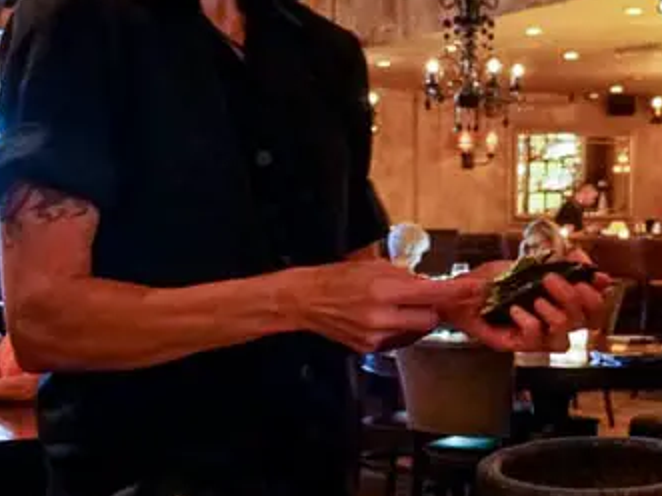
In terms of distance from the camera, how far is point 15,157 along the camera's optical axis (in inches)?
57.3

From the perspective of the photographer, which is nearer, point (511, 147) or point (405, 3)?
point (405, 3)

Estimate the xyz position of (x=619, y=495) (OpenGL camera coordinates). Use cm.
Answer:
(31, -27, -149)

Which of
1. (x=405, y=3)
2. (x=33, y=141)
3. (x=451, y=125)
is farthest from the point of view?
(x=451, y=125)

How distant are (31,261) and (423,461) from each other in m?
4.34

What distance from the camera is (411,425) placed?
548cm

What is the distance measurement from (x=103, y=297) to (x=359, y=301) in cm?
27

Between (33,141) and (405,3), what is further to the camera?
(405,3)

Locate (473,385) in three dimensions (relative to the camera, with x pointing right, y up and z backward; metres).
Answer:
(0.54, -0.53, -5.25)

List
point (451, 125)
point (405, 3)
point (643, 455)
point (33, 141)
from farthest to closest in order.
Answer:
1. point (451, 125)
2. point (405, 3)
3. point (643, 455)
4. point (33, 141)

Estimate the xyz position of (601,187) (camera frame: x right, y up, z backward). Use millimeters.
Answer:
(4083, 921, -20824)

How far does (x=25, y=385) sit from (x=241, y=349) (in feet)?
9.93

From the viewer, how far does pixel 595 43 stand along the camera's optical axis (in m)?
14.7

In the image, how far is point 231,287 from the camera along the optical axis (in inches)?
56.7

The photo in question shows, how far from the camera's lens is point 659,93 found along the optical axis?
66.6 ft

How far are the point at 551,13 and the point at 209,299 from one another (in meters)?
11.6

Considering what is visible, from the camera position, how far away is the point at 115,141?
1.54 m

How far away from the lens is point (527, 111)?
20308mm

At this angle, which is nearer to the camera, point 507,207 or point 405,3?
point 405,3

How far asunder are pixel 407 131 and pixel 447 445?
1439 cm

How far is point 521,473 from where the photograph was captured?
171 cm

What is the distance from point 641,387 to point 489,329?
4.37 metres

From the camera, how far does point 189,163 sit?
5.08ft
